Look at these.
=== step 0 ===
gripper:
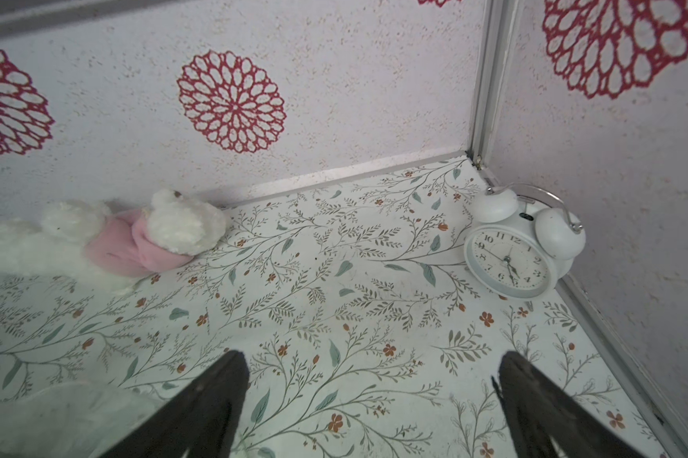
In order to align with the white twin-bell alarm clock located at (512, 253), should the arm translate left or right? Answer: Right
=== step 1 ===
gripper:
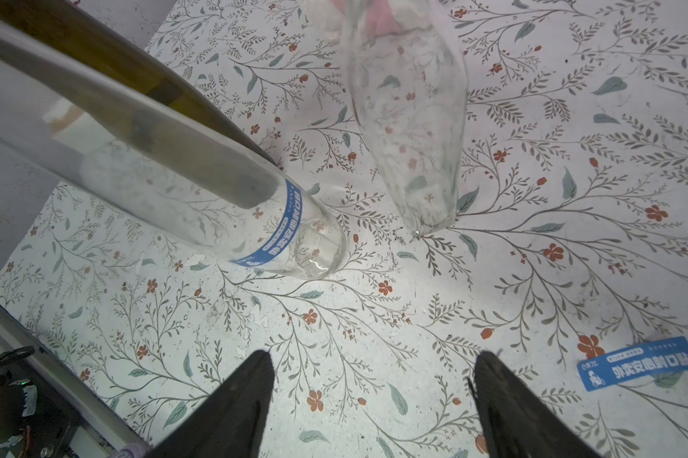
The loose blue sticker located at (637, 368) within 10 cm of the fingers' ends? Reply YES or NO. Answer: NO
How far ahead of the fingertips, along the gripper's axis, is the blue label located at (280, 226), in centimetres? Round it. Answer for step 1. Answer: 10 cm
